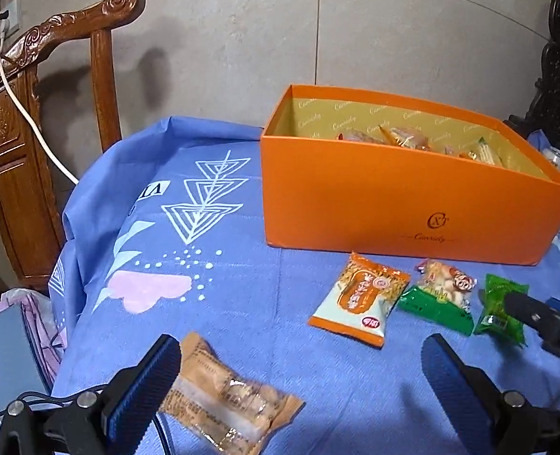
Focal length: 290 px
Operator: Estimate how far pixel (301, 173) lies from pixel (434, 192) in the physical scene. A rough figure will do.
Robot: Roughly 11 centimetres
Operator: If I'm looking through this camera, how far away is pixel (98, 172)? A rough figure will do.
Robot: Roughly 35 centimetres
Operator: How far from the camera would you say pixel (301, 173) is? A rough figure will do.
Robot: Roughly 23 centimetres
Operator: Camera distance of pixel (98, 85)? A rough figure will do.
Robot: Roughly 32 centimetres
Operator: Which object lies further away from the lens, pixel (457, 179) or pixel (253, 209)?
Robot: Pixel (253, 209)
Operator: what is distance of pixel (204, 275) to the camera
A rough figure will do.
Robot: Roughly 27 centimetres
Operator: What is the distance between the camera and pixel (434, 192)? A rough figure will do.
Robot: Roughly 22 centimetres
